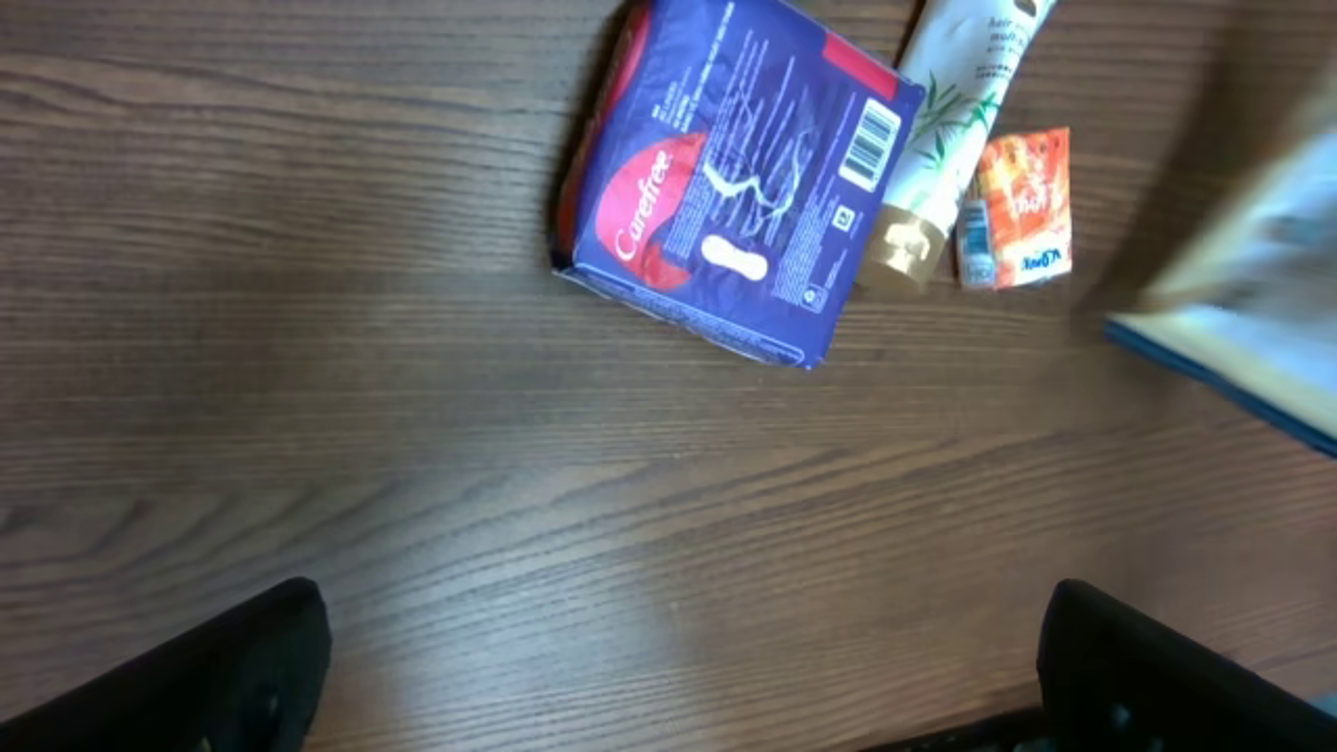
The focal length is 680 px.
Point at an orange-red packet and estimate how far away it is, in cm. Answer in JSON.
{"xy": [1014, 228], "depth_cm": 32.6}
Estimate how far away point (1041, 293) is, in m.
0.39
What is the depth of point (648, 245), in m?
0.25
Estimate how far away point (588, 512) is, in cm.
33.1
